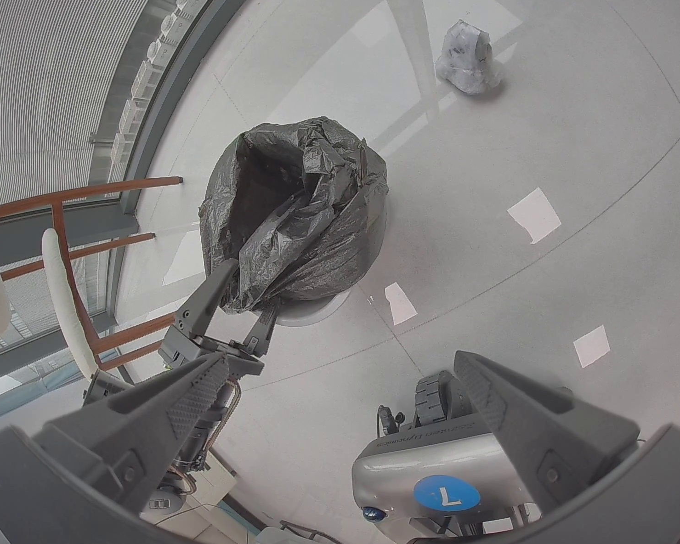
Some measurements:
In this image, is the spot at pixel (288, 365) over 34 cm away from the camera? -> yes
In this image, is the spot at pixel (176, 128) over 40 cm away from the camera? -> yes
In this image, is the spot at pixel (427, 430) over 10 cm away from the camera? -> yes
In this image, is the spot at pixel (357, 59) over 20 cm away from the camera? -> yes
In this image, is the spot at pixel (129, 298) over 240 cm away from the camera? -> no
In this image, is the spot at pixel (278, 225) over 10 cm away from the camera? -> yes
